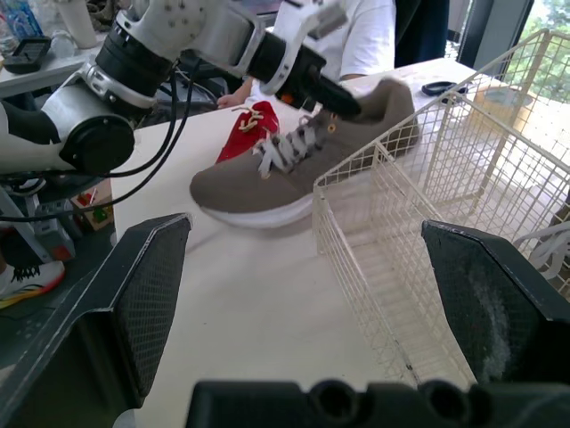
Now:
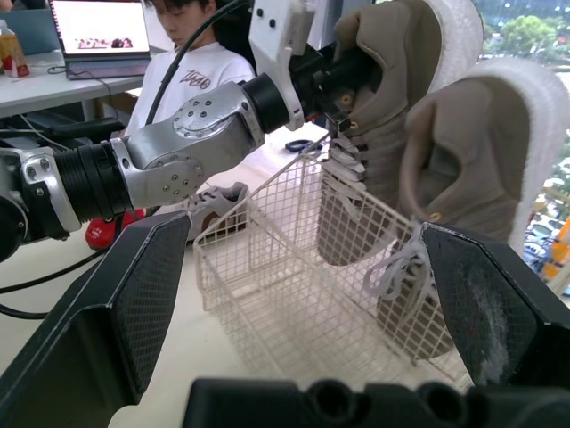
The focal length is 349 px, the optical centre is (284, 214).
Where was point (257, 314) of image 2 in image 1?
[372, 266]
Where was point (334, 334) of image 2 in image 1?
hidden
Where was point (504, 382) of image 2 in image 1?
on the gripper
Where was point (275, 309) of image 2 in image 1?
[392, 264]
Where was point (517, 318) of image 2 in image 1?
on the gripper
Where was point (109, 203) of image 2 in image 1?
moved
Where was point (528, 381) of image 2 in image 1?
on the gripper
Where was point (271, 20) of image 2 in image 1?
out of view
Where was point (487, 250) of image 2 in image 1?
on the gripper
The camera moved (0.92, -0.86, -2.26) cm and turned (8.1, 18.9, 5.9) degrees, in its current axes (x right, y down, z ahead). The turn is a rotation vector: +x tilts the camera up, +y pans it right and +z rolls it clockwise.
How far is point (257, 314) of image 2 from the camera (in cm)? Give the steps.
In image 1: (372, 266)
Lens distortion: small
With the camera's turn undone = (372, 266) rotated by (-8.1, -18.9, -5.9) degrees = (263, 312)
Shift in x = 263 - 257 = 6 px, too small to triangulate
Estimated depth ≈ 40.6 cm
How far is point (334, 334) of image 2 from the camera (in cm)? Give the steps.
In image 1: hidden, so can't triangulate
Estimated depth ≈ 38.1 cm
